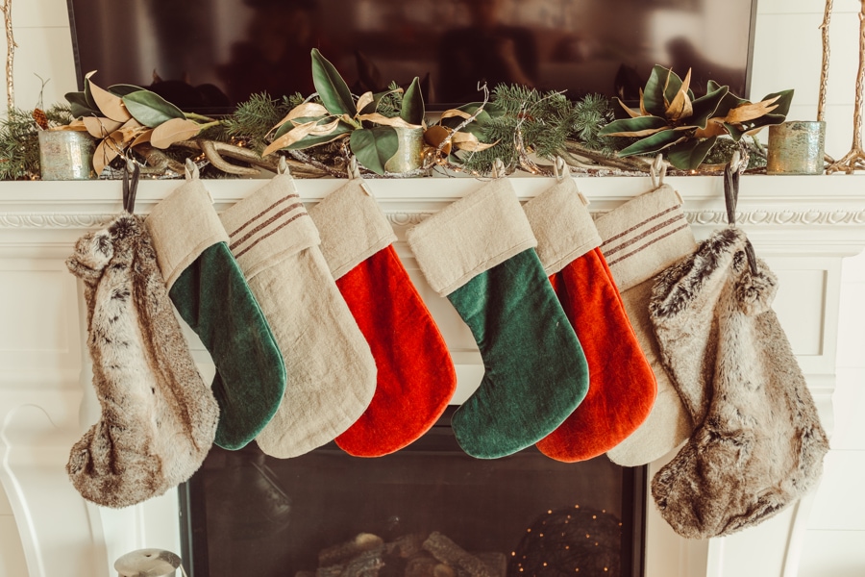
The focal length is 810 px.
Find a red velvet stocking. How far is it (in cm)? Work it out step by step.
Position in the image: (591, 328)
Edges: (562, 180), (614, 445)
Apparent size = √((614 − 562)² + (445 − 180)²) = 270 px
Physical size ≈ 43.8 cm
Distance from the camera = focal length × physical size / apparent size = 810 × 43.8 / 270 = 131.4 cm
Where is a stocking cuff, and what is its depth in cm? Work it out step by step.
Position in the image: (471, 237)
Edges: (420, 268), (520, 206)
Apparent size = √((520 − 420)² + (268 − 206)²) = 118 px
Physical size ≈ 19.1 cm
Distance from the camera = focal length × physical size / apparent size = 810 × 19.1 / 118 = 131.1 cm
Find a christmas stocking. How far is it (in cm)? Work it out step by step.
Position in the image: (730, 395)
Edges: (716, 234), (745, 525)
Apparent size = √((745 − 716)² + (525 − 234)²) = 292 px
Physical size ≈ 46.1 cm
Distance from the camera = focal length × physical size / apparent size = 810 × 46.1 / 292 = 127.9 cm
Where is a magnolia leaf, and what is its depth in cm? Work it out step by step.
Position in the image: (301, 135)
Edges: (261, 153), (338, 120)
Apparent size = √((338 − 261)² + (153 − 120)²) = 84 px
Physical size ≈ 13.2 cm
Distance from the camera = focal length × physical size / apparent size = 810 × 13.2 / 84 = 127.3 cm
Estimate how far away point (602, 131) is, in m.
1.315
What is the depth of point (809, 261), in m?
1.359
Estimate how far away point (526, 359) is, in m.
1.326
